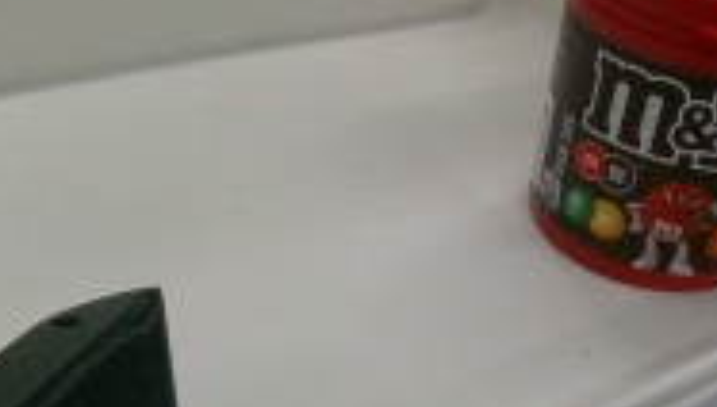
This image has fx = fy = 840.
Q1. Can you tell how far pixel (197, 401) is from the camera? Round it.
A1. Pixel (197, 401) sits about 17 cm away.

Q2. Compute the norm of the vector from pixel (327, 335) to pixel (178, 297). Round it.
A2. I'd say 4 cm.

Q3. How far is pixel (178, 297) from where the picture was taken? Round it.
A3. It's about 19 cm away.

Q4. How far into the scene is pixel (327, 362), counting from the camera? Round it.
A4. 18 cm or so.

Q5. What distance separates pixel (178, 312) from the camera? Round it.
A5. Pixel (178, 312) sits about 19 cm away.

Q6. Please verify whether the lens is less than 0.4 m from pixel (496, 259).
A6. yep

